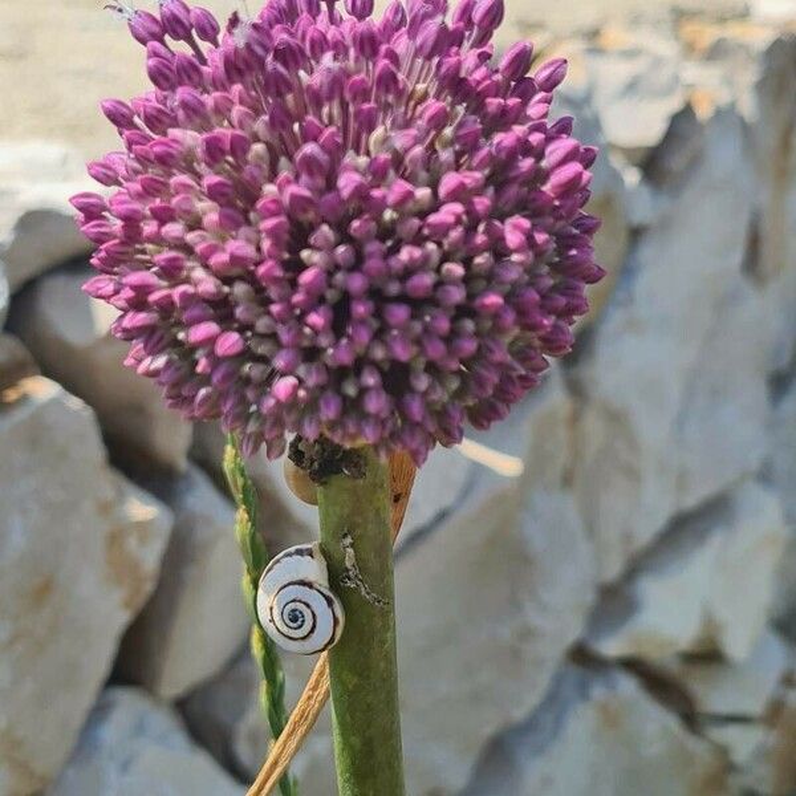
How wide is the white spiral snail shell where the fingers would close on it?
Best guess: 11 millimetres.
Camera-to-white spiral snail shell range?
About 287 millimetres.
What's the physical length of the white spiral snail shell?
Estimated 15 millimetres.
